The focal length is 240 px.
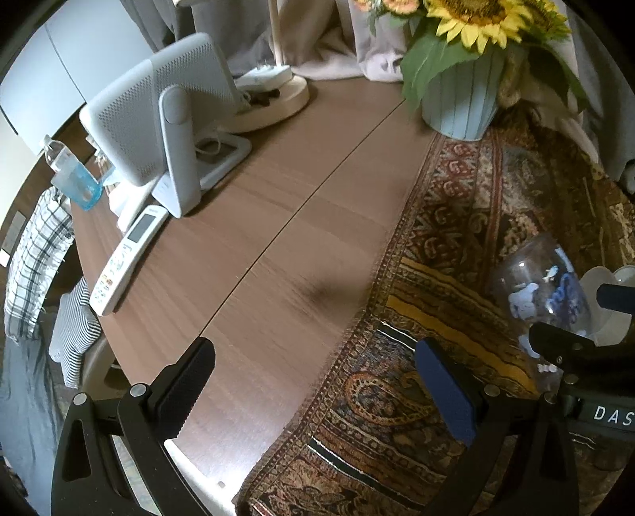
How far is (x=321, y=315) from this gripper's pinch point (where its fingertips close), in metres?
0.053

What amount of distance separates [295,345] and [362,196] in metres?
0.150

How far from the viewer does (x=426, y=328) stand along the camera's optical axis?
0.164 meters

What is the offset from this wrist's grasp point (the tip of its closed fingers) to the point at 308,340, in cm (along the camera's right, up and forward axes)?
(-0.4, -1.8, 4.6)

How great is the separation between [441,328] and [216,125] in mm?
288

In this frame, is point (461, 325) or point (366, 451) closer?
point (366, 451)

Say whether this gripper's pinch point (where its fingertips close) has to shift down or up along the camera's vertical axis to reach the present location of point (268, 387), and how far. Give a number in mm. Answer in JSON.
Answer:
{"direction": "down", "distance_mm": 54}

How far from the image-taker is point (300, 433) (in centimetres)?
14.6

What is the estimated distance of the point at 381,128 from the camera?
27.4cm

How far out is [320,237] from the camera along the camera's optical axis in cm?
21.4

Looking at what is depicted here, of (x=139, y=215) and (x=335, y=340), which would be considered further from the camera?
(x=139, y=215)

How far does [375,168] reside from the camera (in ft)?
0.793

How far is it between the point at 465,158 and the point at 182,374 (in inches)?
12.98

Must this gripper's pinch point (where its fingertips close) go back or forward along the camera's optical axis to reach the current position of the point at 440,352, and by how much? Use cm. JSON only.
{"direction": "back", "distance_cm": 4.4}

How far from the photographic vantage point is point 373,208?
21.8 cm

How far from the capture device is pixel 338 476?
0.414 feet

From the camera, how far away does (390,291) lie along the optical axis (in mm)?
181

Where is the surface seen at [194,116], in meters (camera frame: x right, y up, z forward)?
(-0.118, 0.150, 0.183)

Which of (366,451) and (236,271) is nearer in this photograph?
(366,451)

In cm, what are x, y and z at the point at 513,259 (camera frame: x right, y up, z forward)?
(13.8, 0.7, 12.8)

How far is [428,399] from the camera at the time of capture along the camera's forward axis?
0.462 ft

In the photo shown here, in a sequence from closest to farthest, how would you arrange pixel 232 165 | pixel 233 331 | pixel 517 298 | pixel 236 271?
pixel 517 298, pixel 233 331, pixel 236 271, pixel 232 165

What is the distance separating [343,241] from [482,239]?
131mm

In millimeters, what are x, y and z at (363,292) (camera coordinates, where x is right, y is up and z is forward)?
(37, -18, 185)

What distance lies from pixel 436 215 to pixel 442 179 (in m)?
0.054

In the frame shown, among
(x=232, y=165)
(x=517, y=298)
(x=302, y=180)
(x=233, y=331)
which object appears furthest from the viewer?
(x=232, y=165)

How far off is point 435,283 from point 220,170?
26.6 centimetres
